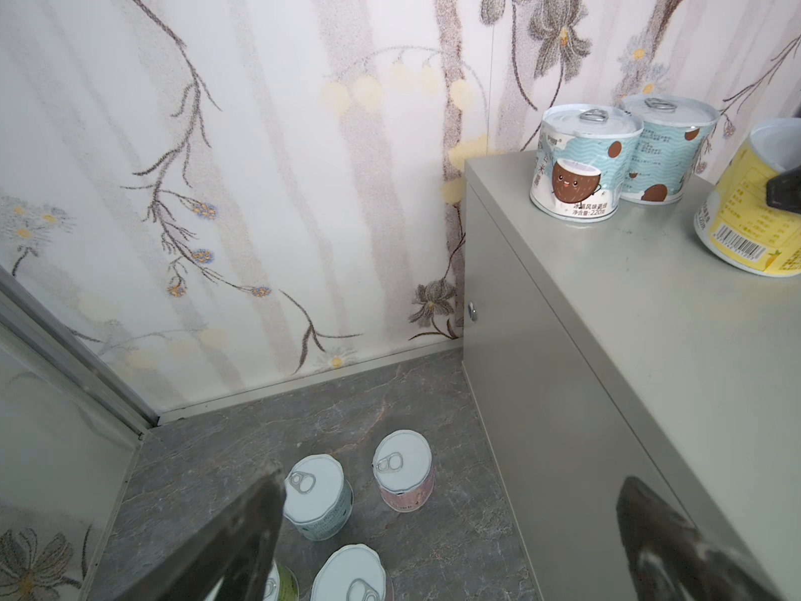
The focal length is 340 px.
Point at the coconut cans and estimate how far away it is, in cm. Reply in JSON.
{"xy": [580, 162], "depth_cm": 24.4}
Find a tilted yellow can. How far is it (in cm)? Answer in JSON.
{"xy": [768, 229], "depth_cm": 20.2}
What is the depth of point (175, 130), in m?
0.357
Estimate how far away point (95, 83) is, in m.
0.317
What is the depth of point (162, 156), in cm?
36.6
